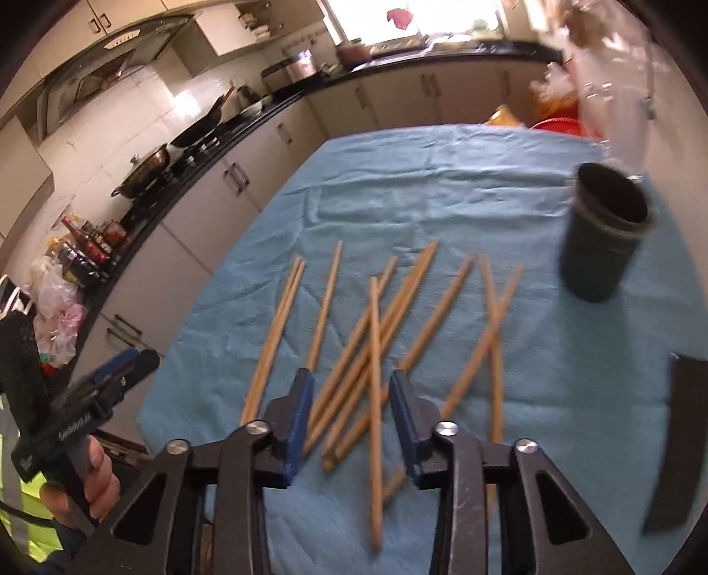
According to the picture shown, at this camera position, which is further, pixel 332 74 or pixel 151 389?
pixel 332 74

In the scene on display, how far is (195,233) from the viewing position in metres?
0.916

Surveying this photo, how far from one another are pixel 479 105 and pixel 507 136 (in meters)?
0.987

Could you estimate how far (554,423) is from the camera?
0.144m

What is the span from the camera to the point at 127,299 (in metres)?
0.707

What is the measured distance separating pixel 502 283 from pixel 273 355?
23.7cm

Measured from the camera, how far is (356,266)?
0.990ft

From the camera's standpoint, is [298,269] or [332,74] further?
[332,74]

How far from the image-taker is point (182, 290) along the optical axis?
91.0 centimetres

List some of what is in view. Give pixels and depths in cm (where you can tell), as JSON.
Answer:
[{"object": "chopsticks", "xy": [376, 354], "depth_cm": 22.1}, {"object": "phone", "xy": [673, 438]}, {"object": "dark holder cup", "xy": [602, 230]}, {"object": "blue cloth", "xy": [398, 186], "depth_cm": 36.2}]

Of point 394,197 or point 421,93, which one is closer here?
point 394,197

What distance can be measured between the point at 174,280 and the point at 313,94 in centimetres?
129.2

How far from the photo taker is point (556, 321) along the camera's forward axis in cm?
18.5

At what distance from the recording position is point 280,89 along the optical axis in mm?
1218

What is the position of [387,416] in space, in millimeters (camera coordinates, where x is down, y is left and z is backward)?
(86, -30, -199)

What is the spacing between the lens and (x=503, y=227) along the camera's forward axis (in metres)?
0.258

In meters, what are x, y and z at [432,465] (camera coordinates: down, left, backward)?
(0.047, -0.025, -0.067)

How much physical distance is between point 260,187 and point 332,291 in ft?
3.608
